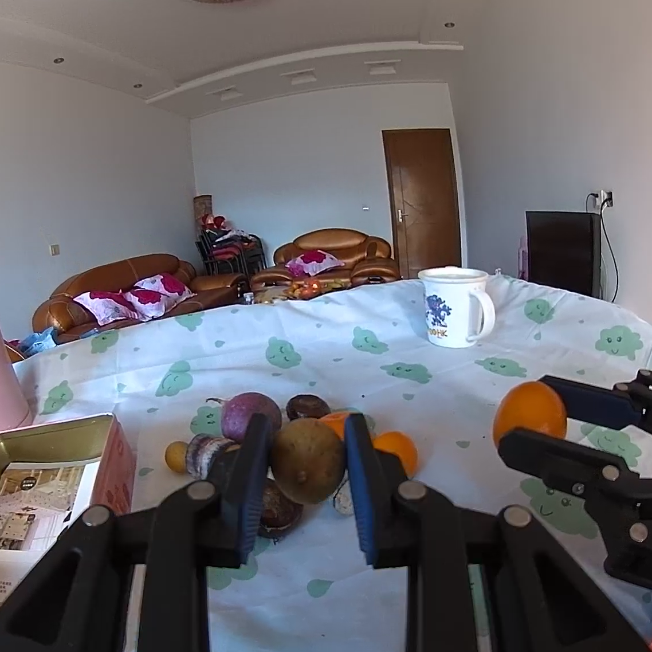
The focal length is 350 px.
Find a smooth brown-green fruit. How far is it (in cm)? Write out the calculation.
Location: (309, 454)
Opposite edges: (279, 488), (335, 432)
Apparent size = √((335 - 279)² + (488 - 432)²) = 79 px
Real size ≈ 2.6 cm
Depth = focal length × real size / apparent size = 350 × 2.6 / 79 = 11.5 cm
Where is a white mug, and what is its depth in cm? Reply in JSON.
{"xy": [458, 304], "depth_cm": 41.9}
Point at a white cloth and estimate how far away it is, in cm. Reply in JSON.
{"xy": [305, 617], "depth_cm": 13.0}
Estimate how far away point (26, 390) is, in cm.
37.9
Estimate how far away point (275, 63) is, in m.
2.94
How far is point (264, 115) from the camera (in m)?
4.00
